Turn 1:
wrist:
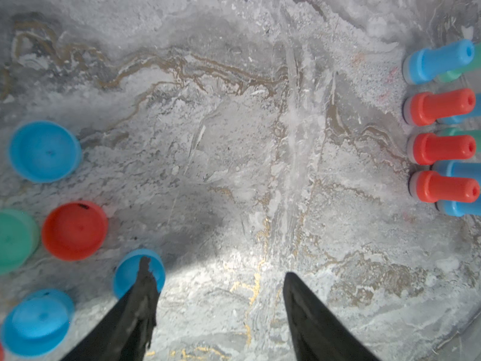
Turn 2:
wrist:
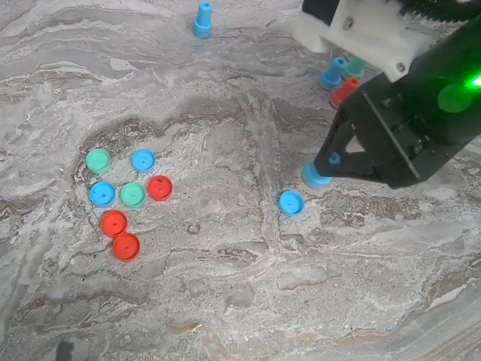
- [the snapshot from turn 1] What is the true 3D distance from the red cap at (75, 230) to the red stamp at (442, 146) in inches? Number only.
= 10
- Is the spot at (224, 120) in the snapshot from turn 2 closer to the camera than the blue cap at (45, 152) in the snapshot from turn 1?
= no
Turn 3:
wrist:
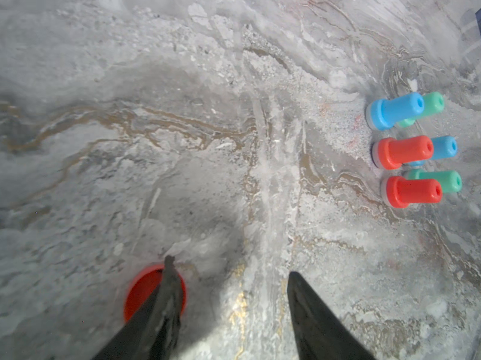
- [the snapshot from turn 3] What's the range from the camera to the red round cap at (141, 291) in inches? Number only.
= 4
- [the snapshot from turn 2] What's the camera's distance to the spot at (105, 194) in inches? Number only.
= 12
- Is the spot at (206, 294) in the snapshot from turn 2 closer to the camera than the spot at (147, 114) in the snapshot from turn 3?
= no
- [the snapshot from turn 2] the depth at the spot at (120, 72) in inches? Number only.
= 16
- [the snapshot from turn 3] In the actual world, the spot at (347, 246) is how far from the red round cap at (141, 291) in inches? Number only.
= 5
